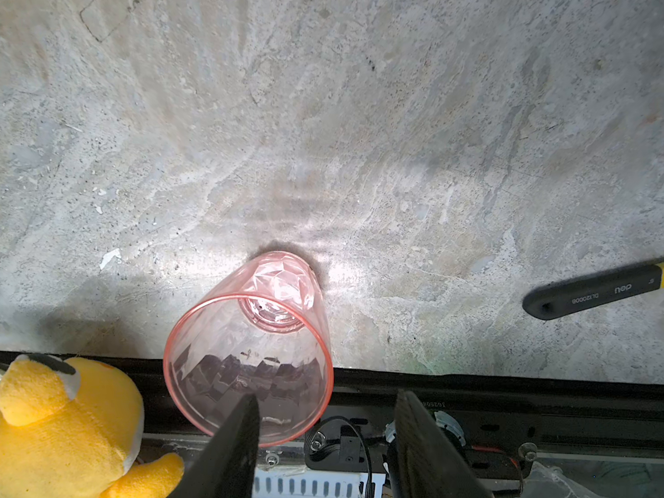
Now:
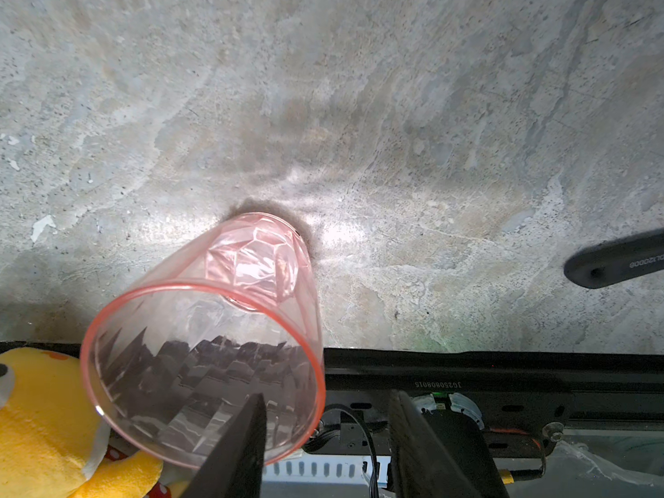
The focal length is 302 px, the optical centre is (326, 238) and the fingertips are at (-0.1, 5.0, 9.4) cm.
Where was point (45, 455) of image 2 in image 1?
[99, 444]
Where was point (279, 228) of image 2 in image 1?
[299, 263]
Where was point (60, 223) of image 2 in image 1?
[125, 255]
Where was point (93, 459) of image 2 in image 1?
[131, 454]
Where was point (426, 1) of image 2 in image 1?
[407, 110]
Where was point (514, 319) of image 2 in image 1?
[486, 345]
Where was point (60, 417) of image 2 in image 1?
[112, 414]
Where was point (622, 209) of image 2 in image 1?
[562, 257]
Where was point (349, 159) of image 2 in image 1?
[352, 213]
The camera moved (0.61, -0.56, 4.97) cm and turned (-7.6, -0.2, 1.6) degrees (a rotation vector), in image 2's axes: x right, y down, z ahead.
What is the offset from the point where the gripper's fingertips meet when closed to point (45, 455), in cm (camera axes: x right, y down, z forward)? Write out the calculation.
In image 1: (99, 444)
Lens distortion: small
With the camera's turn undone = (99, 444) rotated by (7.6, 0.2, -1.6) degrees = (123, 395)
Parallax in x = 123 - 45 = 78 px
Pixels from centre = 123 - 326 = -203 px
Depth = (focal length × move right - pixels from centre × move ahead) / parallax = (302 × 0.61 - (-203) × 4.97) / 78 = (184.22 - (-1008.91)) / 78 = 1193.13 / 78 = 15.3 cm
Right of the camera ≈ -14.3 cm
Down from the camera ≈ 10.4 cm
Offset = (right, down, depth) - fingertips = (-14.3, 10.4, 15.3) - (-0.1, 5.0, 9.4) = (-14.2, 5.4, 5.9) cm
If I closed now, would that point be between the fingertips? no
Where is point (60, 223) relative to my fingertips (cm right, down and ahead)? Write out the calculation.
In image 1: (125, 255)
Lens distortion: small
With the camera's turn undone = (125, 255) rotated by (7.6, 0.2, -1.6) degrees = (126, 220)
Parallax in x = 126 - 60 = 66 px
Pixels from centre = 126 - 326 = -200 px
Depth = (focal length × move right - pixels from centre × move ahead) / parallax = (302 × 0.61 - (-200) × 4.97) / 66 = (184.22 - (-994)) / 66 = 1178.22 / 66 = 17.9 cm
Right of the camera ≈ -15.9 cm
Down from the camera ≈ -0.8 cm
Offset = (right, down, depth) - fingertips = (-15.9, -0.8, 17.9) - (-0.1, 5.0, 9.4) = (-15.8, -5.8, 8.5) cm
If I closed now, would that point be between the fingertips? no
